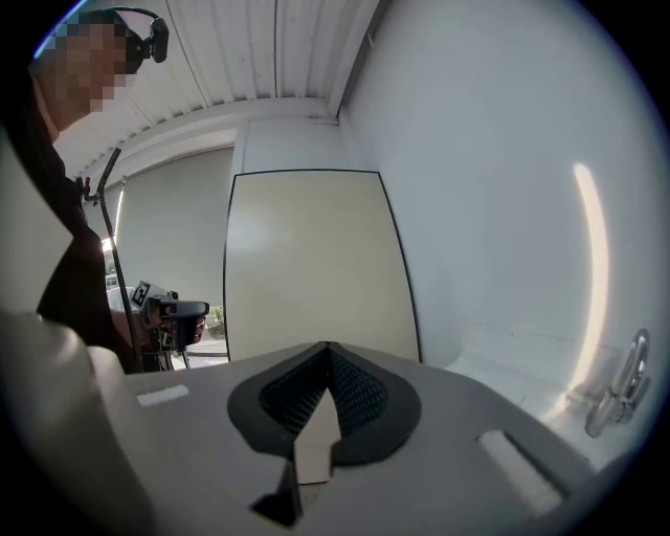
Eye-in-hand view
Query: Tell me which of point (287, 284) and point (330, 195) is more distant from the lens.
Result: point (330, 195)
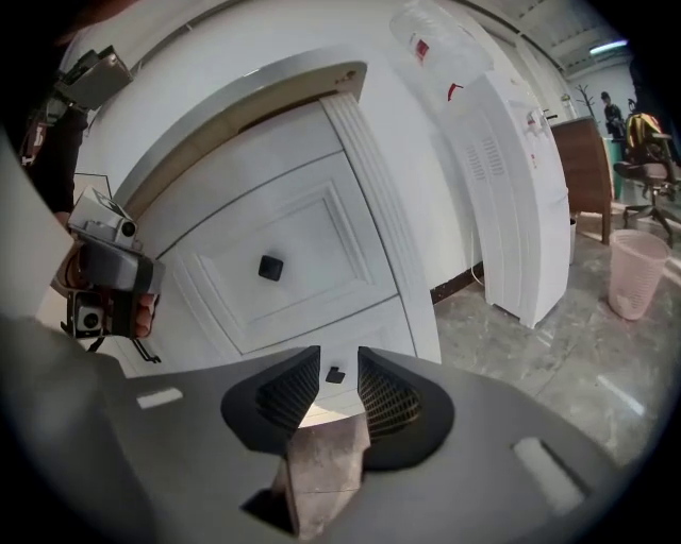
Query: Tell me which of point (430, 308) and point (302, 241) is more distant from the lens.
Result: point (430, 308)
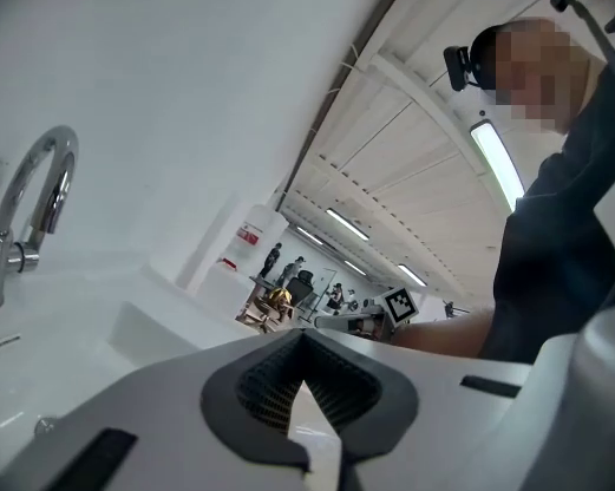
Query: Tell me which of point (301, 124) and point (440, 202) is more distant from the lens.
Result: point (440, 202)
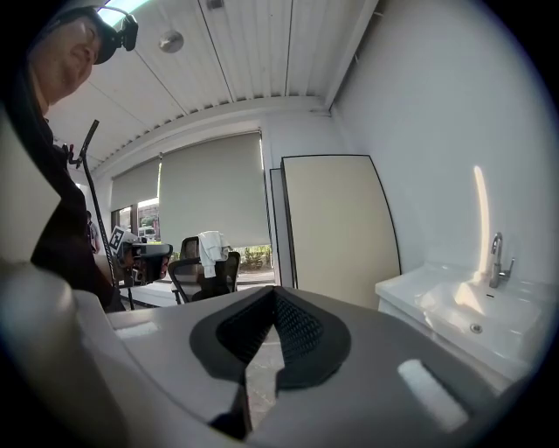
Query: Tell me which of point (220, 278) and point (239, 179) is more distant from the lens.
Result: point (239, 179)
